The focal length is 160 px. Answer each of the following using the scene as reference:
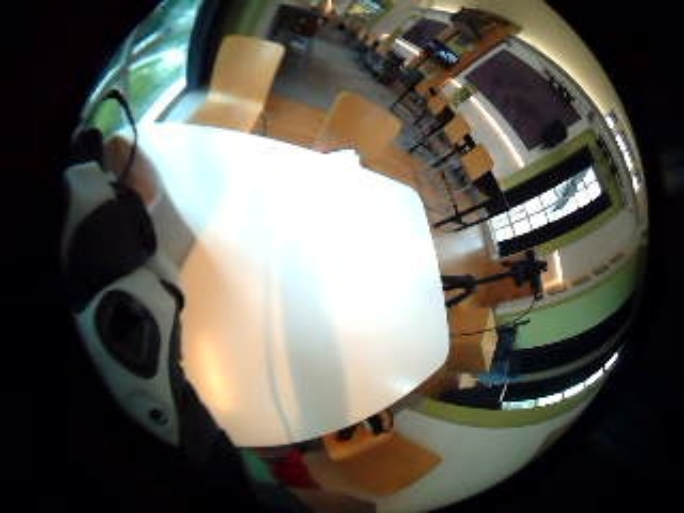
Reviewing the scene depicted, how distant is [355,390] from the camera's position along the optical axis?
1.014 ft

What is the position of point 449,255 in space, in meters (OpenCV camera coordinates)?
(1.465, 0.125, 2.064)

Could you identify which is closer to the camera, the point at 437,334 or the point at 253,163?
the point at 253,163

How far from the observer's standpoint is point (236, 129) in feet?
2.218

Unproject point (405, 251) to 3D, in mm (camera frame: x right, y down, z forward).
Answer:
(183, 14, 495)

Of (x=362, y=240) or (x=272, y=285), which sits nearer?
(x=272, y=285)

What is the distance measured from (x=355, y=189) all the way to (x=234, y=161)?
0.342 metres

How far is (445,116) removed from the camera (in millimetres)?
1665

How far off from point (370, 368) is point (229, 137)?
2.332 ft

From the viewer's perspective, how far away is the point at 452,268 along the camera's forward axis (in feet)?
6.595

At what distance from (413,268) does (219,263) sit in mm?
520

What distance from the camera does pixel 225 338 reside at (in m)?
0.226

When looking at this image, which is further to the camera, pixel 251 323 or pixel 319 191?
pixel 319 191

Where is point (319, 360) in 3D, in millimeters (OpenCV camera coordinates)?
(-60, 244, 299)

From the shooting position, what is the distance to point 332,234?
1.282 ft

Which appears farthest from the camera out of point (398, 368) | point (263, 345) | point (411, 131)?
point (411, 131)

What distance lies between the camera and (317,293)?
1.107ft

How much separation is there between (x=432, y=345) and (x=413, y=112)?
12.503ft

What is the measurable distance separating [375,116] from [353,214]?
0.627m

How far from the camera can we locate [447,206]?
2.340 m

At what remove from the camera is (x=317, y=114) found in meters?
1.729

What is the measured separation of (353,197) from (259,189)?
0.252m

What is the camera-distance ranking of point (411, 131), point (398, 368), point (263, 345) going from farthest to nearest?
1. point (411, 131)
2. point (398, 368)
3. point (263, 345)
